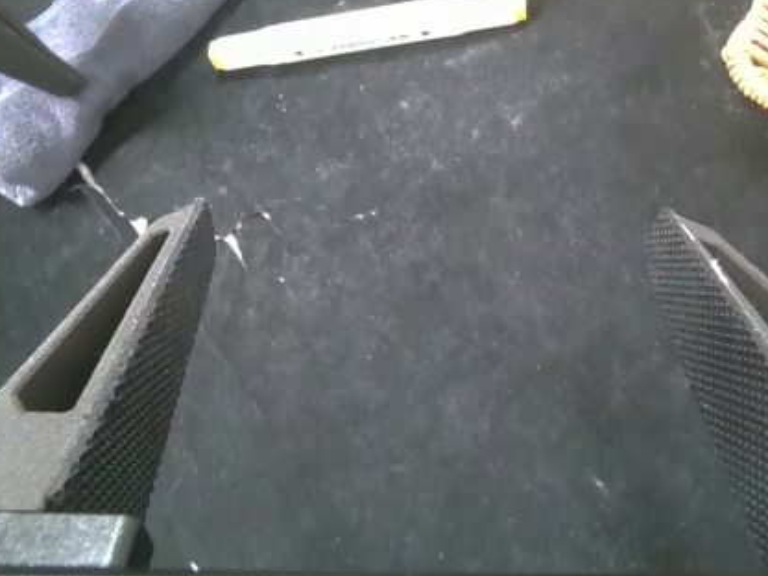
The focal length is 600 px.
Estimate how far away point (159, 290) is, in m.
0.101
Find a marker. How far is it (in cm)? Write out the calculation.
Position in the image: (440, 17)
Edge pixels: (209, 57), (525, 2)
Size in pixels = sqrt((525 - 209)^2 + (57 - 2)^2) = 321 px
True size: about 15.4 cm
Depth = focal length * true size / size in pixels = 600 * 15.4 / 321 = 28.8 cm
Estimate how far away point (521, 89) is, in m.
0.256
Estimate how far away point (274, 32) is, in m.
0.292
